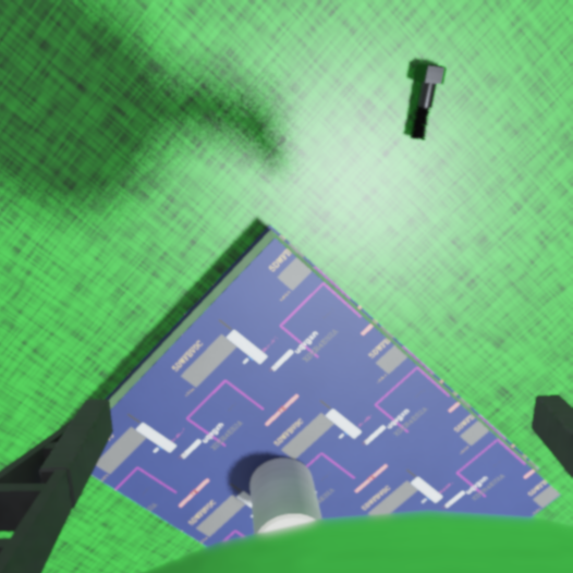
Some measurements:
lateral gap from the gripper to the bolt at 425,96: 0.06 meters to the right
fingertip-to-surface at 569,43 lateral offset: 0.12 meters to the right
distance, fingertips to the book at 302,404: 0.17 meters
